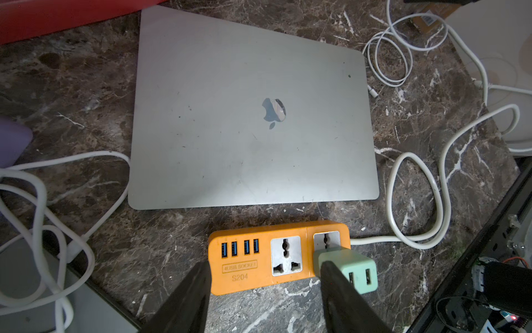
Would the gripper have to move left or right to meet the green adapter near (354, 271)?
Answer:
It's right for the green adapter near (354, 271).
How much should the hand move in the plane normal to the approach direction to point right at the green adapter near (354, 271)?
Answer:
Shift 3.1 inches right and 2.4 inches down.
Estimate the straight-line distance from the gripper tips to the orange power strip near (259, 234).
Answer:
I'd put it at 3.7 inches.
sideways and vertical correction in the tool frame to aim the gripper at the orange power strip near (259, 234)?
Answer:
It's 0.2 inches left and 2.2 inches down.
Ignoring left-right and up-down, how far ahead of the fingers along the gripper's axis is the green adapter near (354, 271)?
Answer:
I'd say 1.7 inches.
